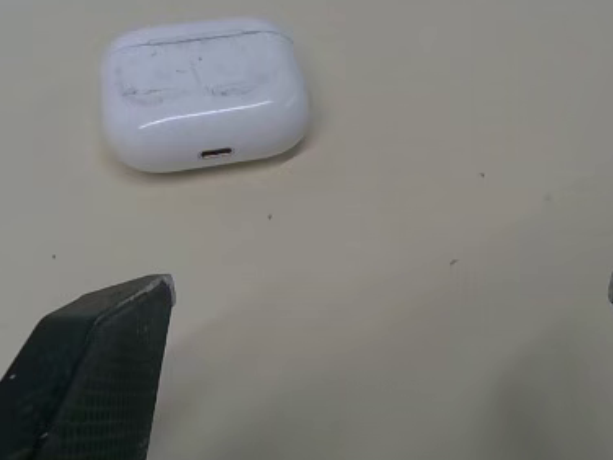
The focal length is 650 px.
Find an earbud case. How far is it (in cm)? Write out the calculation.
Position in the image: (206, 93)
Edge pixels: (102, 107), (305, 82)
Apparent span = sqrt((305 - 102)^2 + (107 - 82)^2) = 205 px
Actual span: about 5.0 cm
Depth = focal length * actual span / apparent span = 650 * 5.0 / 205 = 15.9 cm
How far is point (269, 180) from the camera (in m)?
0.16
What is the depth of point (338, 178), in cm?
16.4
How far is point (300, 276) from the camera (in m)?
0.15
